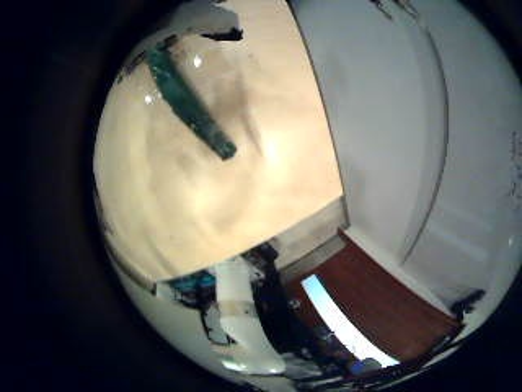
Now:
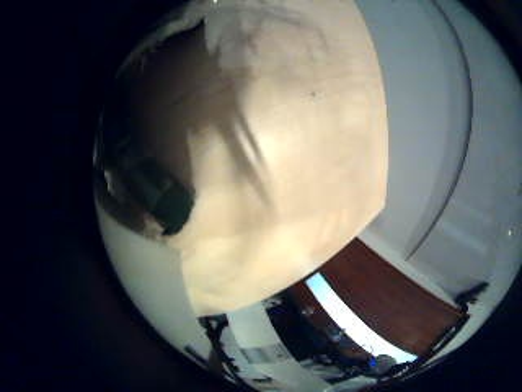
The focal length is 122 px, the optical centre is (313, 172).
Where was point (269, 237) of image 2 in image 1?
[251, 188]
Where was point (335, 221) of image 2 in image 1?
[290, 189]
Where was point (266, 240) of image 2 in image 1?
[249, 190]
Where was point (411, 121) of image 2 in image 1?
[392, 129]
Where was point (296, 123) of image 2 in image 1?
[263, 136]
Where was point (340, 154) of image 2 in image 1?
[287, 150]
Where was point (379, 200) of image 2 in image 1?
[331, 185]
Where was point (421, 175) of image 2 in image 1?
[405, 178]
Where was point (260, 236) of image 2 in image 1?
[247, 186]
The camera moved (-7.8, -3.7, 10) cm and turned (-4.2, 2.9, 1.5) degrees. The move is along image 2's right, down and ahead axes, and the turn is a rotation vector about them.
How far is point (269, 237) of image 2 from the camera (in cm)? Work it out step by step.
Match in image 1: (251, 188)
Lens distortion: too large to triangulate
Depth ≈ 8.9 cm
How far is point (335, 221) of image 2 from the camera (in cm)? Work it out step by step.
Match in image 1: (290, 189)
Lens distortion: small
With the camera's turn undone = (290, 189) rotated by (4.2, -2.9, -1.5) degrees = (284, 181)
Disparity in x = 284 − 335 = -51 px
Pixels from centre = 284 − 313 = -29 px
Depth = (focal length × move right − pixels from centre × move ahead) / disparity = (122 × (-7.8) − (-29) × 10) / (-51) = (-951.6 − (-290)) / (-51) = -661.6 / (-51) = 13.0 cm
